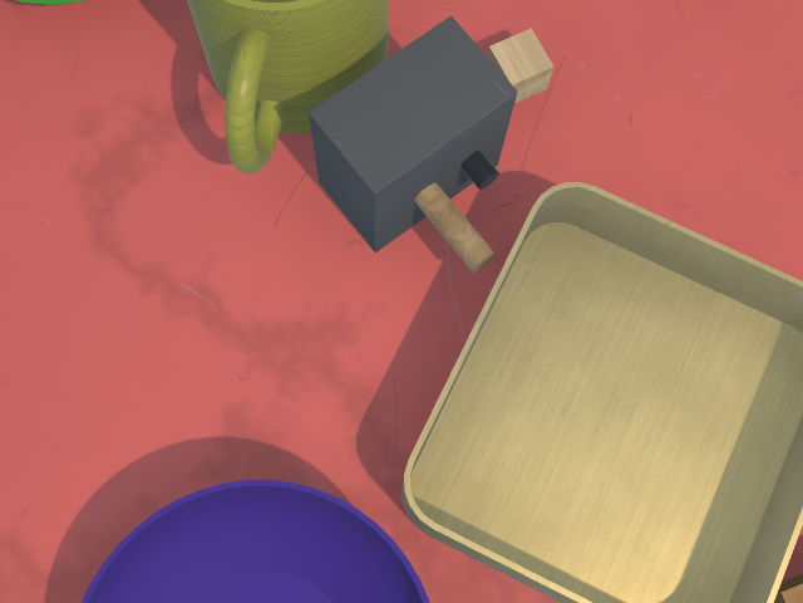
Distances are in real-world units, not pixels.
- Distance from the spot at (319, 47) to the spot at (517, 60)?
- ~9.0 cm
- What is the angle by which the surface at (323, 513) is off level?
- ~63°
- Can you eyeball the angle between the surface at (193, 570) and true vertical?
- ~49°
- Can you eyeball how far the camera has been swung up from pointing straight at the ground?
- ~16°
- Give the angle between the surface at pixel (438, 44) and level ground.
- ~0°
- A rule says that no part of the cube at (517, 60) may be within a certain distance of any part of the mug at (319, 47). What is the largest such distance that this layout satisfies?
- ~4.1 cm
